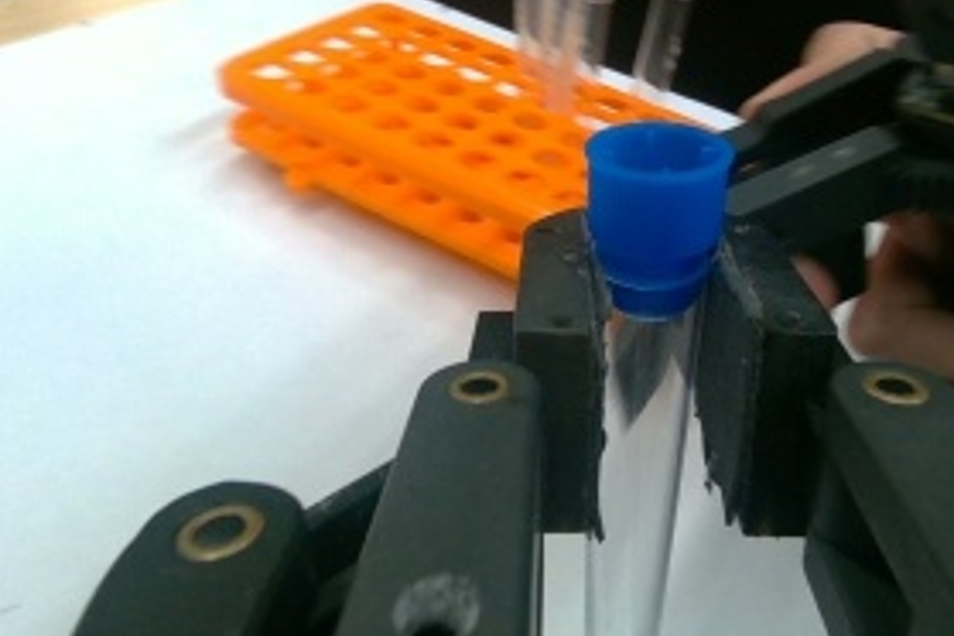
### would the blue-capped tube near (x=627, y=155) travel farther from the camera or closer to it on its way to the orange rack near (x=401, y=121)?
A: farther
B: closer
A: farther

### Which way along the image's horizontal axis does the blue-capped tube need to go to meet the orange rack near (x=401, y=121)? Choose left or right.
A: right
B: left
B: left

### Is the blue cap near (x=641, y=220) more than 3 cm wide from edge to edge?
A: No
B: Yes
A: No

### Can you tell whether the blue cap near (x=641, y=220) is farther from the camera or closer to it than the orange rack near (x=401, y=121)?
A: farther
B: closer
B: closer

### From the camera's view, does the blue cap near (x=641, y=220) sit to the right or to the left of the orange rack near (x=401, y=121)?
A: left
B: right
B: right

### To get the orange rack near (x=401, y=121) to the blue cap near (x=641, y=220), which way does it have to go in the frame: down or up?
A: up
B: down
B: down

